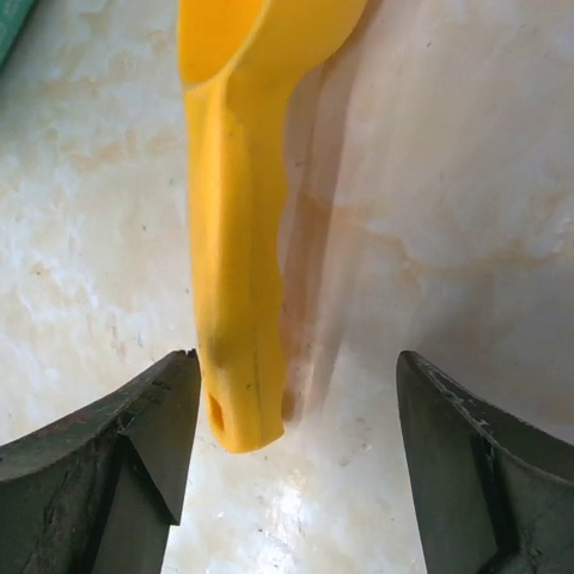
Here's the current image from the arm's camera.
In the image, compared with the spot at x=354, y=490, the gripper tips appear higher.
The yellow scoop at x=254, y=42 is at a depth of 12 cm.
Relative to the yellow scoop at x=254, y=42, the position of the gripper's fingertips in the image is lower.
